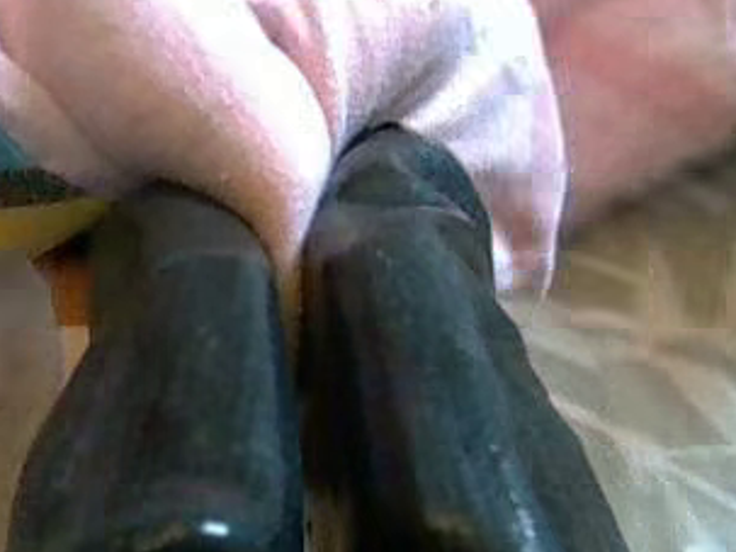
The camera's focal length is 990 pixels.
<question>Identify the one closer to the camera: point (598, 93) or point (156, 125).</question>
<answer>point (156, 125)</answer>
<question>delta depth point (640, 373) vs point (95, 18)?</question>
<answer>13.7 cm</answer>
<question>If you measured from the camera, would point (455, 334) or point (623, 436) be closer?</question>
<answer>point (455, 334)</answer>
